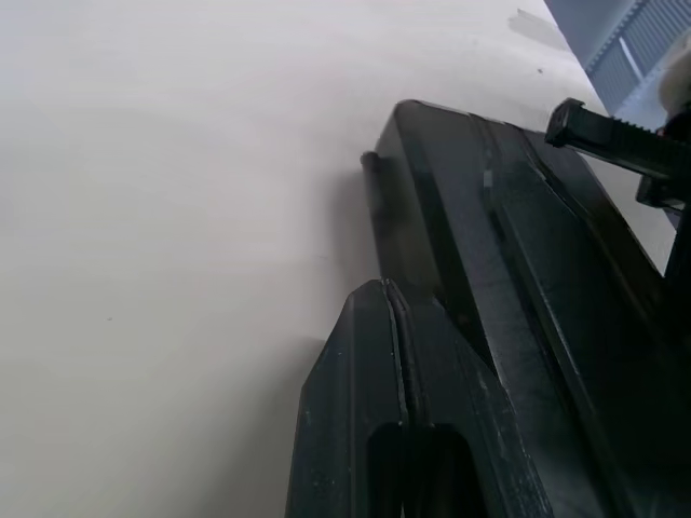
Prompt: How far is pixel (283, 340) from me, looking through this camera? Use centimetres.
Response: 9.6 centimetres or so.

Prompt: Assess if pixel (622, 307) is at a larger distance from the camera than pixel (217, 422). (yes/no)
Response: yes

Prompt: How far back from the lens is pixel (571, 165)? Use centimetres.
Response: It's roughly 13.3 centimetres from the lens.

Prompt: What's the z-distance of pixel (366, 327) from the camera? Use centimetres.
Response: That's 7.2 centimetres.

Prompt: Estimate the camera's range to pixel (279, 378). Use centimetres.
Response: 8.9 centimetres, roughly.

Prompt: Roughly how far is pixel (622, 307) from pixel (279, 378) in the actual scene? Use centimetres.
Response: Close to 8.5 centimetres.

